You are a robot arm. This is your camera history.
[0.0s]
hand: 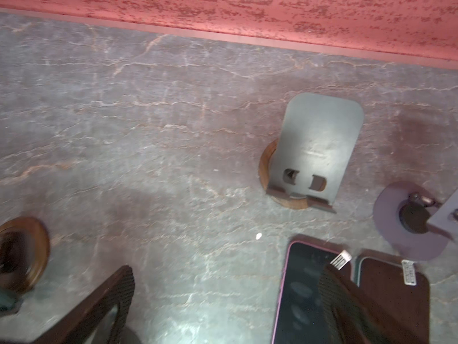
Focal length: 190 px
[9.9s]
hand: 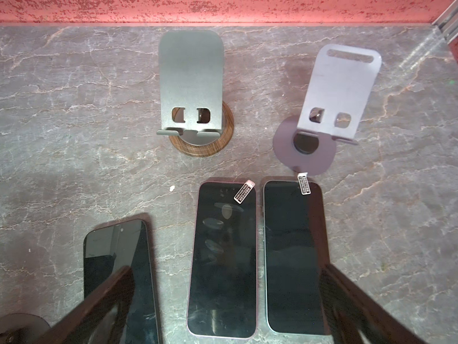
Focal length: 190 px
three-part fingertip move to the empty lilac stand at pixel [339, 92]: right: 11.8 cm, up: 6.2 cm, forward: 14.2 cm
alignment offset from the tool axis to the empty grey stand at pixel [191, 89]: left: 3.2 cm, up: 6.4 cm
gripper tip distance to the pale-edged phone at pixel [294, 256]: 14.7 cm
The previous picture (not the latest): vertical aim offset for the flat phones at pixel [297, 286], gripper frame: down: 12.1 cm
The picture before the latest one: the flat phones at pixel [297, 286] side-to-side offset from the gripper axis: right: 8.5 cm
